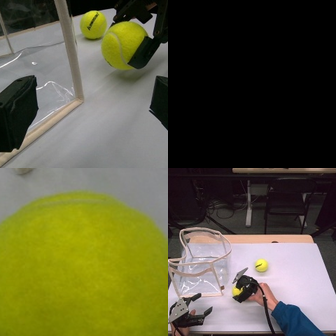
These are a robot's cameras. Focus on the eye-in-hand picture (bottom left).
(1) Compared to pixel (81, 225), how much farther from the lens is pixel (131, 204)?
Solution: 3.8 inches.
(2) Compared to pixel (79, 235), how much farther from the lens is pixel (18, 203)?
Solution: 3.6 inches.
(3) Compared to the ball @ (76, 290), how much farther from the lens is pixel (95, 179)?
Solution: 4.1 inches.
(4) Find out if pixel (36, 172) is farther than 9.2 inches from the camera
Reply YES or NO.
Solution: NO.
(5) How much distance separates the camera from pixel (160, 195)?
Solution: 6.4 inches.
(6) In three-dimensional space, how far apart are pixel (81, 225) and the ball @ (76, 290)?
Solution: 0.6 inches.
